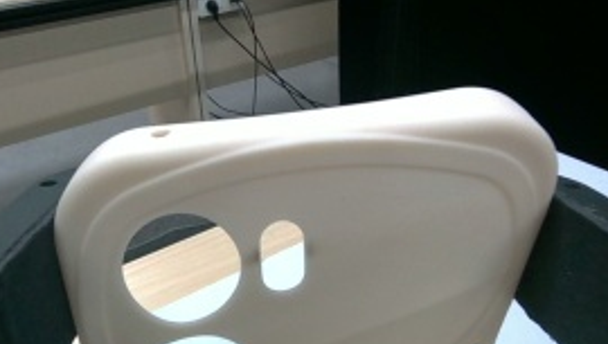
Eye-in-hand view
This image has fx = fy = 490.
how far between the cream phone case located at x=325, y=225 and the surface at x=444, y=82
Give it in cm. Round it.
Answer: 143
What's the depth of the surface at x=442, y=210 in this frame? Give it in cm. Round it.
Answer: 8
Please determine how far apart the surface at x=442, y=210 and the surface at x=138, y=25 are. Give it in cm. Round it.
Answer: 160
